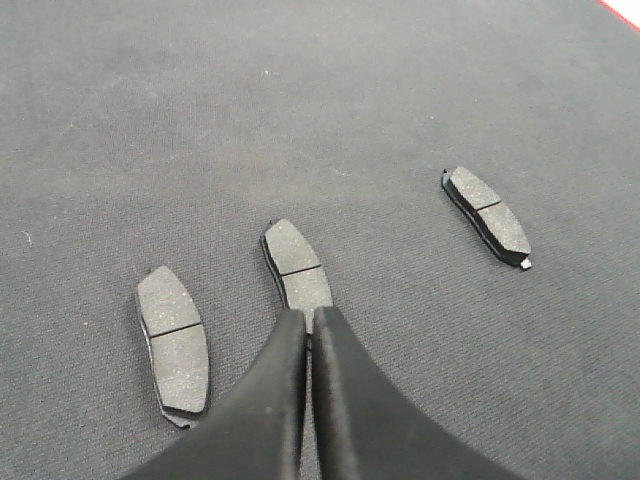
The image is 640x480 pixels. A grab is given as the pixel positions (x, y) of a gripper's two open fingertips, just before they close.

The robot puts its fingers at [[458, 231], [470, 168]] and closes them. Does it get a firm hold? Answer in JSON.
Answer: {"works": true}

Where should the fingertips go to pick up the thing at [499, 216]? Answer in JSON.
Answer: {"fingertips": [[450, 216], [503, 198]]}

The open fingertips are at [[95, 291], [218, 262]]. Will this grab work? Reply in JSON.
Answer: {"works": false, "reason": "off_balance"}

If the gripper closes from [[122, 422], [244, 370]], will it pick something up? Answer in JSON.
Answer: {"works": true}

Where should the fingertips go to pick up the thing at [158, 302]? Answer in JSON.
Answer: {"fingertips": [[129, 355], [219, 329]]}

